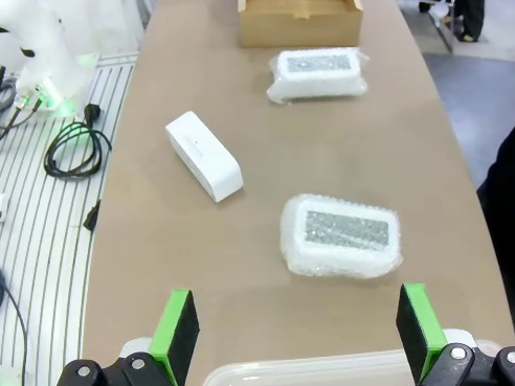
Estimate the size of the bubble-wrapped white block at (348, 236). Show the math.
True size ≈ 15.0 cm
Edge pixels: (281, 233), (399, 239)
Size in pixels = √((399 − 281)² + (239 − 233)²) = 118 px
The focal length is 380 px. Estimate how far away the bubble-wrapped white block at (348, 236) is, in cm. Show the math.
Distance = focal length × true size / size in pixels = 380 × 15.0 / 118 = 48.3 cm
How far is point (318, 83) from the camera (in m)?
0.628
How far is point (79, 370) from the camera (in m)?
0.094
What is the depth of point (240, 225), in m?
0.534
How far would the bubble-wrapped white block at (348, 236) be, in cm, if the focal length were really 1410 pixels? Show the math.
Distance = focal length × true size / size in pixels = 1410 × 15.0 / 118 = 179.2 cm
